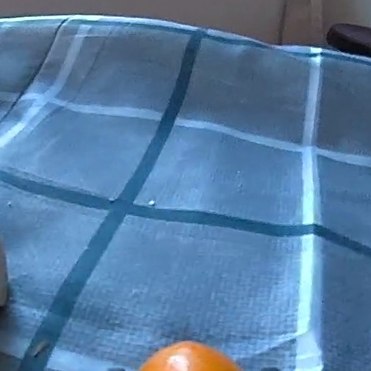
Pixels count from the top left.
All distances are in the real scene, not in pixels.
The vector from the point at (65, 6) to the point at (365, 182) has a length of 52.4 in.
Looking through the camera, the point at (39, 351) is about 6.0 in away.
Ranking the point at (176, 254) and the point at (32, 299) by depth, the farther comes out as the point at (176, 254).
